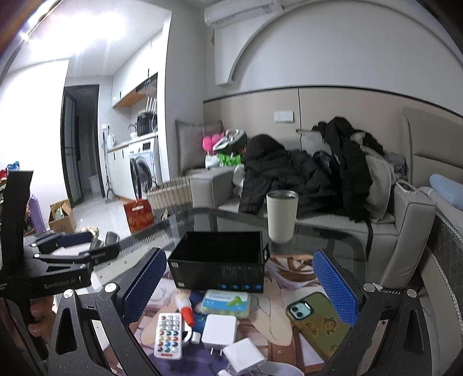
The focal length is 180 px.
How much jaw opening does the white tumbler require?
Answer:
7 cm
Taking depth into account, what's the distance between the black box at pixel <238, 265> and the white tumbler at pixel <282, 202>?
Answer:
20 cm
For the small bottle at pixel <182, 298> and the red cap, whose distance to the camera is larger?
Answer:
the small bottle
Between the phone at pixel <315, 318> and the small bottle at pixel <182, 298>, how far is it?
Answer:
22 cm
Find which of the white tumbler and the black box lies farther from the camera.
Answer:
the white tumbler
Can u tell how long the white tumbler is
Answer:
15 cm
For this image, determine the depth of the phone at pixel <315, 318>.
Answer:
21 cm
